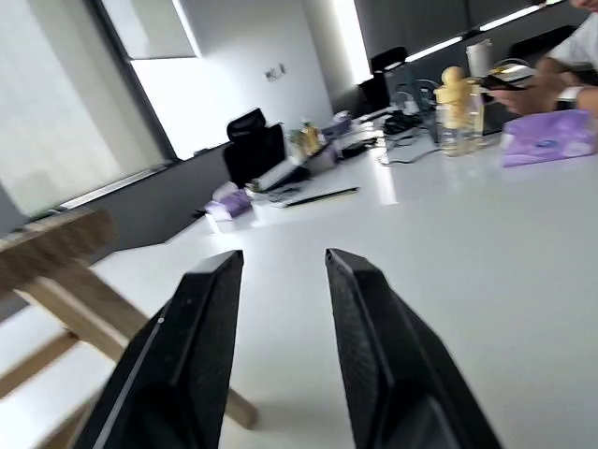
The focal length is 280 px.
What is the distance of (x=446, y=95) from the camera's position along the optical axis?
2.015 feet

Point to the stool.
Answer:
(56, 271)

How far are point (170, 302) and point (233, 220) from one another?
2.767 ft

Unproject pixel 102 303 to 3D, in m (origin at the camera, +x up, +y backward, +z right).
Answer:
(-0.047, -0.165, -0.116)

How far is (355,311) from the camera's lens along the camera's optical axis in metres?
0.066

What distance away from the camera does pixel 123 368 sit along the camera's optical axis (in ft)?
0.193

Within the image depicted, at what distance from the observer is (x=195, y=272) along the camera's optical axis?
7.5 centimetres

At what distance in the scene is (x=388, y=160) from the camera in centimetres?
82.1

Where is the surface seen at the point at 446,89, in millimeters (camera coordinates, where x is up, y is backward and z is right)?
(282, -616, 309)

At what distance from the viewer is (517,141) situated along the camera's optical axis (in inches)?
19.72

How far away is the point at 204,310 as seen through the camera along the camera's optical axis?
0.063 meters

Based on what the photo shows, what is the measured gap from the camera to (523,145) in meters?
0.497
